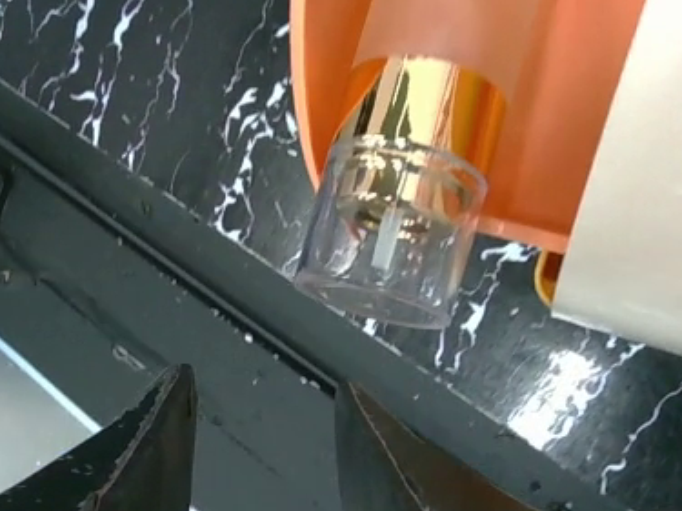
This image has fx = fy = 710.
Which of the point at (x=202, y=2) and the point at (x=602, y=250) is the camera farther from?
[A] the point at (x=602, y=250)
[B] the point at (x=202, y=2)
[B]
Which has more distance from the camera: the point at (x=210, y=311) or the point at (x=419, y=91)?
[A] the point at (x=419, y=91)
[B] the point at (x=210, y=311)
[B]
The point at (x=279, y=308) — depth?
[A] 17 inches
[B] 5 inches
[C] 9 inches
[A]
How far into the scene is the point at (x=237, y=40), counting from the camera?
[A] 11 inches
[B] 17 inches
[B]
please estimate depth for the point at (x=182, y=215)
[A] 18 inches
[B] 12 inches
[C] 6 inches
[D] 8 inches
[A]
